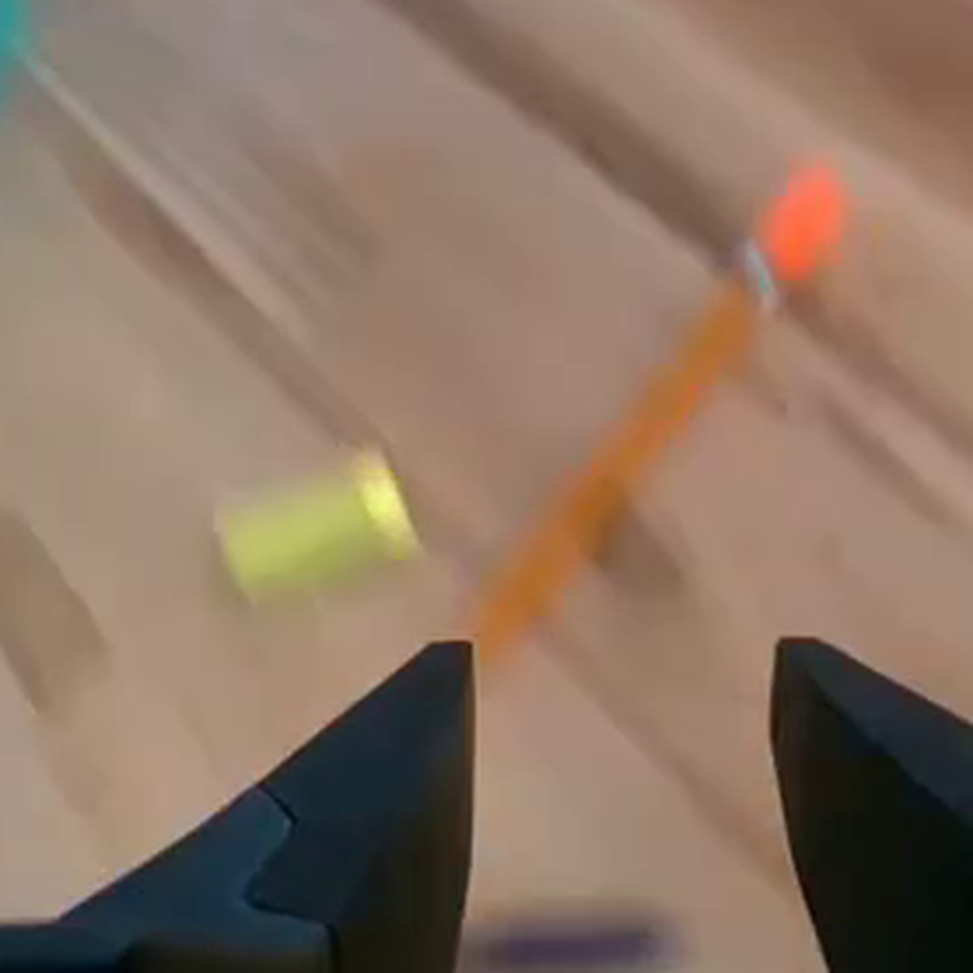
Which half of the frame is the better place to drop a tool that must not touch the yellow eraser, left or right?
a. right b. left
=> a.
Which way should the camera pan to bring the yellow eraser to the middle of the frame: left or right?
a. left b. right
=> a.
